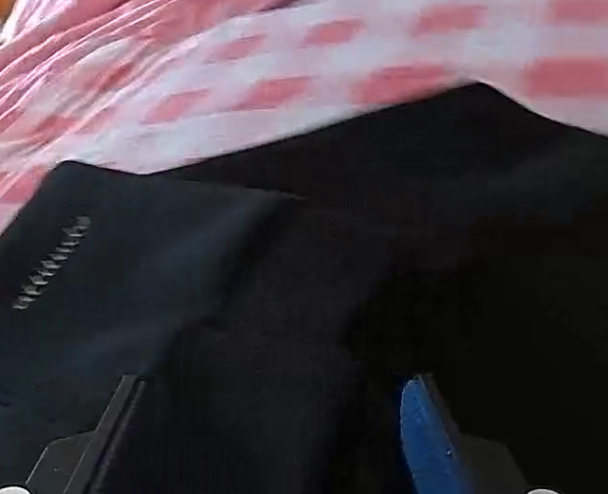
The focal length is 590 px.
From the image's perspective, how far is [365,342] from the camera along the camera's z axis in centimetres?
18.8

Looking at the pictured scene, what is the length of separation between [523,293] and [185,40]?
2.052 ft

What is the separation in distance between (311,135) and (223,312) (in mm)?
144

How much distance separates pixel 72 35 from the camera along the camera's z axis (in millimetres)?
1241

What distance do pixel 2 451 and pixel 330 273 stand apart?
0.151 m

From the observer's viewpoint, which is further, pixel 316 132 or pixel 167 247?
pixel 316 132

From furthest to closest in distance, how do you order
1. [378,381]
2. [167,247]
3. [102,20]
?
[102,20], [167,247], [378,381]

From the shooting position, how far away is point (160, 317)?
0.726 feet

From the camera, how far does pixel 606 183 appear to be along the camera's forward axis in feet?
0.702

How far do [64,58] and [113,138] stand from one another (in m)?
0.514

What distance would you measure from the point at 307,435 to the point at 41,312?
16.3cm

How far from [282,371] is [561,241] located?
4.45 inches

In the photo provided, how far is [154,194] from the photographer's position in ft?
0.955

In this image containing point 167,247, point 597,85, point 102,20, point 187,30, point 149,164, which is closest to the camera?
point 167,247

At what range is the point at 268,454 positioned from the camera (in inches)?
6.47

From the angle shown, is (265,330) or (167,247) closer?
(265,330)

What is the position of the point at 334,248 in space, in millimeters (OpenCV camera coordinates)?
(11, 1, 219)

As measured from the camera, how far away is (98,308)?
9.72 inches

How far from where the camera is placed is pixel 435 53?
40.6 centimetres

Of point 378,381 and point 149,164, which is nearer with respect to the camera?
point 378,381

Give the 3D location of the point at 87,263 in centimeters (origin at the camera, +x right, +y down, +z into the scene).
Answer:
(-10.6, 0.8, 27.5)

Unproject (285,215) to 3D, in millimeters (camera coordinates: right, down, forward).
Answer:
(-7, -13, 236)

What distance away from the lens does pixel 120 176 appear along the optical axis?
0.319 m
